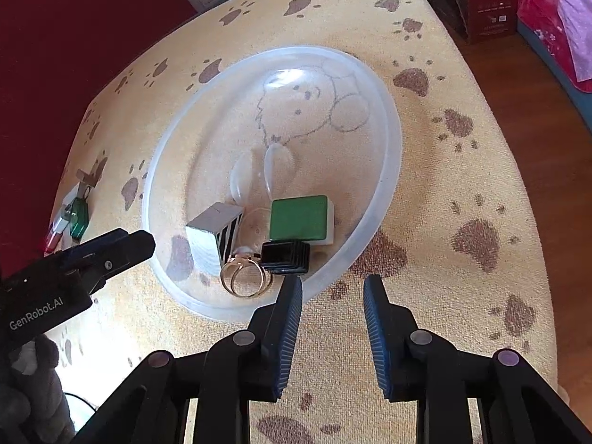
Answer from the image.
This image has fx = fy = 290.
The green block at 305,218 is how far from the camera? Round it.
7 inches

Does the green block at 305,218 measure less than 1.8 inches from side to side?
yes

